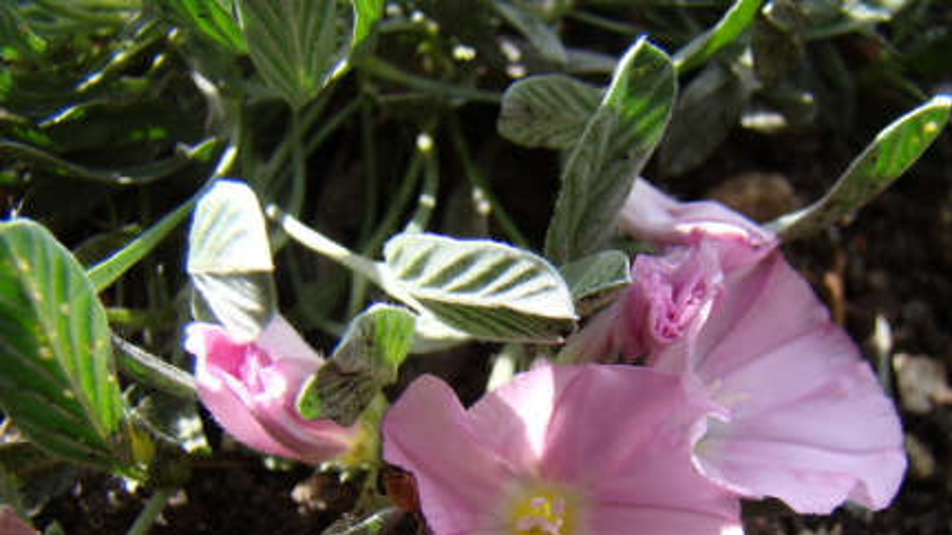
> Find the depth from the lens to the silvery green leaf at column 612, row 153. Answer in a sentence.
Looking through the camera, the silvery green leaf at column 612, row 153 is about 0.180 m away.
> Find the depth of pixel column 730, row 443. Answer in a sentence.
Looking through the camera, pixel column 730, row 443 is about 0.196 m away.
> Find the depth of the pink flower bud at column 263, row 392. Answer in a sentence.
Looking through the camera, the pink flower bud at column 263, row 392 is about 0.167 m away.
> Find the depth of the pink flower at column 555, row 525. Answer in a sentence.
Looking through the camera, the pink flower at column 555, row 525 is about 0.184 m away.
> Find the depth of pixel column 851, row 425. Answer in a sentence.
Looking through the camera, pixel column 851, row 425 is about 0.197 m away.
